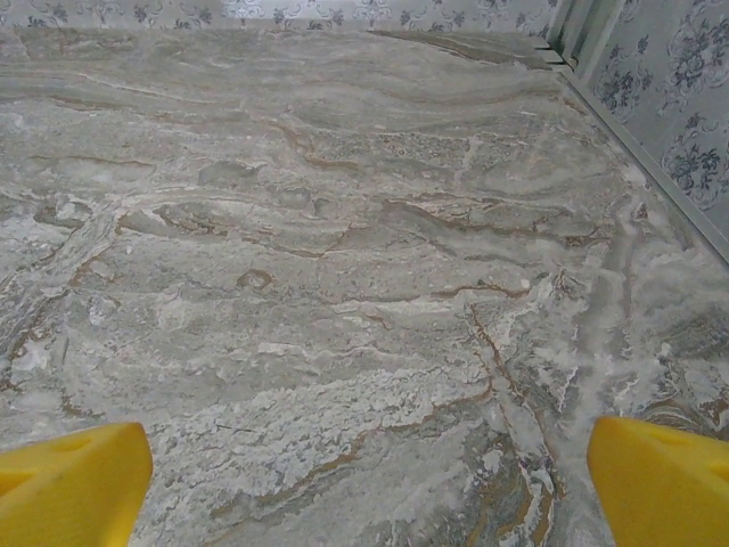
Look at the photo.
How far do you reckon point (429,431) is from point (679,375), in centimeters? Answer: about 11.0 centimeters
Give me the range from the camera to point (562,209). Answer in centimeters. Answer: about 24.5 centimeters
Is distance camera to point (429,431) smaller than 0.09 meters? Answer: no
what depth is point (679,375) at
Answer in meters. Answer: about 0.183 meters
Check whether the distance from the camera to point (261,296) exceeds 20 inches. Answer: no
